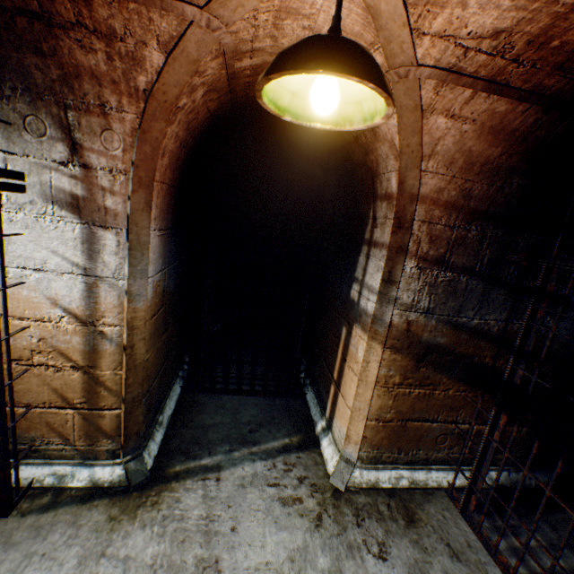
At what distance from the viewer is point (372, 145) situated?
2.14 meters

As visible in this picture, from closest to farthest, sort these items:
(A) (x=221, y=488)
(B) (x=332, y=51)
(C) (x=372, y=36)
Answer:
(B) (x=332, y=51), (C) (x=372, y=36), (A) (x=221, y=488)

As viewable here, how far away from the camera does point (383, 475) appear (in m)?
2.53

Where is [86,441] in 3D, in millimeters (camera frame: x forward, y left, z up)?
(2131, 1488, -1149)

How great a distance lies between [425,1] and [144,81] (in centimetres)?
134

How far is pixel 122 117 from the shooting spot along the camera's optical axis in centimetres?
160

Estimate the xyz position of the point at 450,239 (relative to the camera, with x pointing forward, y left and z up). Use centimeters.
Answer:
(211, -121, 35)

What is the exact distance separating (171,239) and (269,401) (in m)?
2.19

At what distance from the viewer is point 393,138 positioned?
187 centimetres

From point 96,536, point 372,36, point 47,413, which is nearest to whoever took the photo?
point 372,36

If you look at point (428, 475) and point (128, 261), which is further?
point (428, 475)

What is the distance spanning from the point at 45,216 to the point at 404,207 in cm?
233

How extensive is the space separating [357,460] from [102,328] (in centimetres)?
232

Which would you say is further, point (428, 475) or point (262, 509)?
point (428, 475)

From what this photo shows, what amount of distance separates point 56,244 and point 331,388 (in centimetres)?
264

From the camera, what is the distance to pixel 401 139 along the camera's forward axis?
1.80 metres

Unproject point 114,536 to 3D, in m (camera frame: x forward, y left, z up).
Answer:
(1.86, 1.12, -1.62)

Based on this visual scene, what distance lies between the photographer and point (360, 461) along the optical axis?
8.29 feet

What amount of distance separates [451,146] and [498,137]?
27 cm

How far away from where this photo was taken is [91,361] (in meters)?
1.99

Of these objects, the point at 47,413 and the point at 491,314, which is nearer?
the point at 47,413

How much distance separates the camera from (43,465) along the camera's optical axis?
211 centimetres

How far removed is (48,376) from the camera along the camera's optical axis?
1.98m
